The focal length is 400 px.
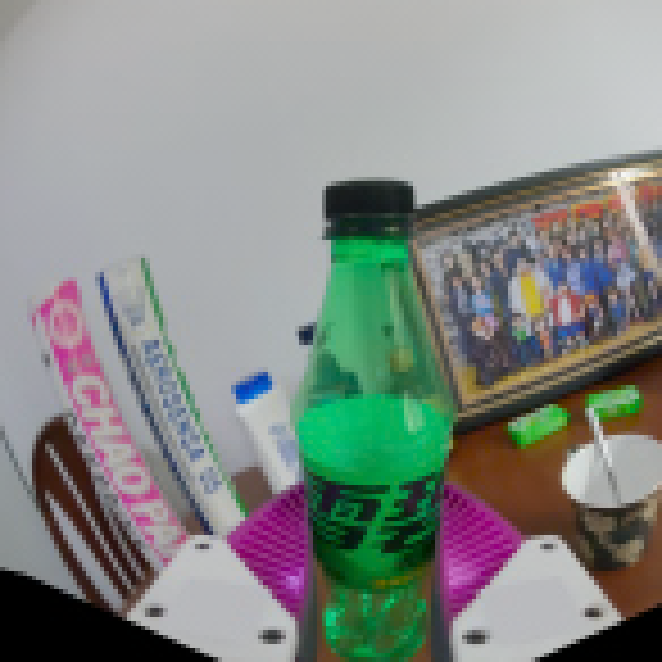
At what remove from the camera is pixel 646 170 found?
1.638ft

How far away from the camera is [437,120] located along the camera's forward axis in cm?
59.5

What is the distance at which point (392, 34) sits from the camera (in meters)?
0.572

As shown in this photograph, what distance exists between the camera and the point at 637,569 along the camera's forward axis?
8.03 inches

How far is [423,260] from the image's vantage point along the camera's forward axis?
59.5 centimetres

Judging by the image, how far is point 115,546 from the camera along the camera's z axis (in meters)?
0.666

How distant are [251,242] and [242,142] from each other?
187 millimetres

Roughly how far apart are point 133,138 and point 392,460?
0.840 metres

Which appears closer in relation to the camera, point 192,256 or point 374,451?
point 374,451

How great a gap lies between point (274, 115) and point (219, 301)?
1.148ft

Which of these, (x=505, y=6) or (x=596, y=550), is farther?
(x=505, y=6)

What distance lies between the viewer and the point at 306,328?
524 mm

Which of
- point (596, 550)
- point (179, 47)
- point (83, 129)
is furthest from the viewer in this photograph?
point (83, 129)

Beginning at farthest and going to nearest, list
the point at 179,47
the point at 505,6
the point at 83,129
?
the point at 83,129 → the point at 179,47 → the point at 505,6

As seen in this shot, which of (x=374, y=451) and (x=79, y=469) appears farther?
(x=79, y=469)

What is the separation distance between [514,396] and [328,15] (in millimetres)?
768

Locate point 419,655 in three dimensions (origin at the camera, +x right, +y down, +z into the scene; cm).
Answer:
(6.1, 26.2, 23.1)

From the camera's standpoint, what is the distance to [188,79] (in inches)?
25.13

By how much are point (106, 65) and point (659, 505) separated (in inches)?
48.90

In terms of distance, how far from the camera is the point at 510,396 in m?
0.564

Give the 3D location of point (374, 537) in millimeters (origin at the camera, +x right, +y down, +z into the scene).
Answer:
(11, 59, 102)

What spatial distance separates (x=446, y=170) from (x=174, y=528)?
2.154ft

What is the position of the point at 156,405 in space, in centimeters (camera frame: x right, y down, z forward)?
(-20.2, 8.4, 41.9)
